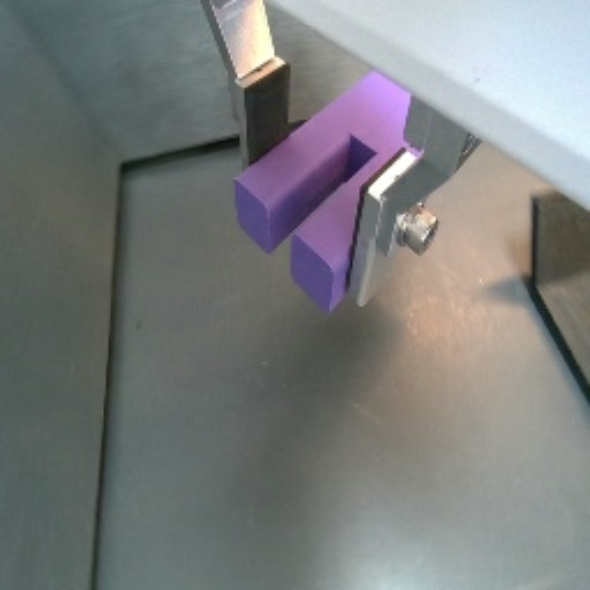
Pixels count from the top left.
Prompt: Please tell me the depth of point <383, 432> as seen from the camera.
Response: Close to 0.185 metres.

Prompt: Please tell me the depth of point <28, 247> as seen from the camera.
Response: Close to 0.190 metres.

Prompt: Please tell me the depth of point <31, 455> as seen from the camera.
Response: Close to 0.156 metres.

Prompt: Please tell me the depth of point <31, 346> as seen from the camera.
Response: Close to 0.172 metres.

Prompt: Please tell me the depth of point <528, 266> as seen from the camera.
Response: Close to 0.223 metres.

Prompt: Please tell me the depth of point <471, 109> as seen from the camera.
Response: Close to 0.062 metres.

